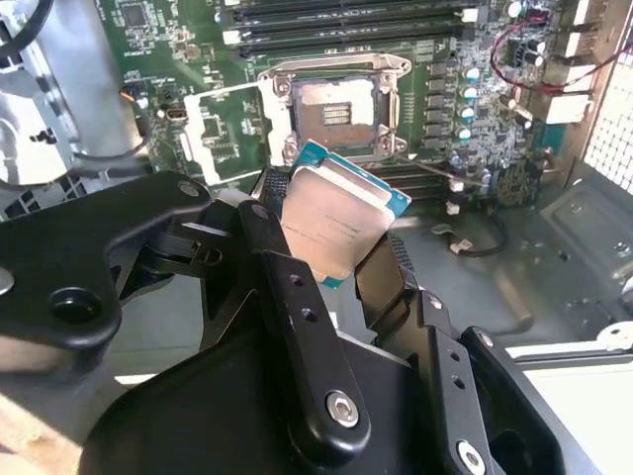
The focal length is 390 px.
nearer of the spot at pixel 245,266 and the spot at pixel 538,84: the spot at pixel 245,266
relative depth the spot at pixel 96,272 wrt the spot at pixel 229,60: -18.9 cm
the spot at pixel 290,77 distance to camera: 26.0 cm
